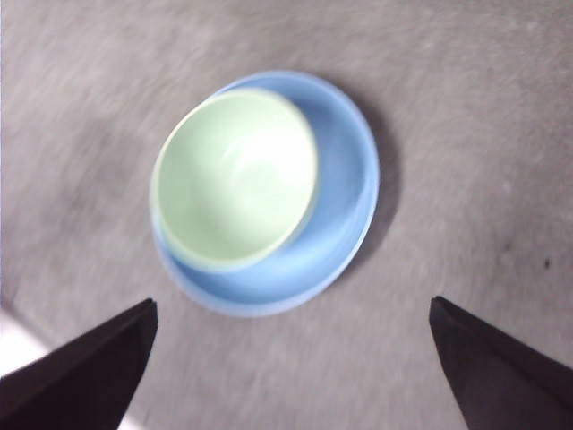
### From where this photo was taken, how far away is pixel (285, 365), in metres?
0.304 m.

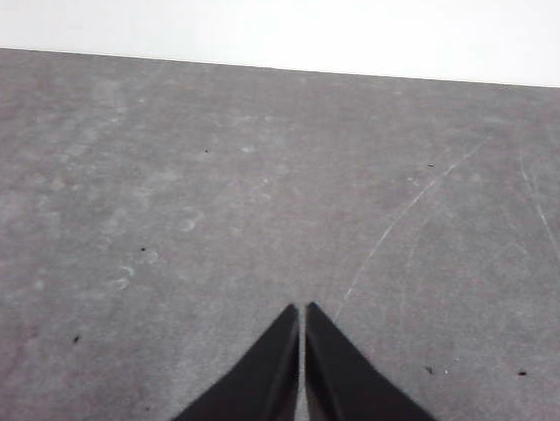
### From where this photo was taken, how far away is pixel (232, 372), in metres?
0.086 m.

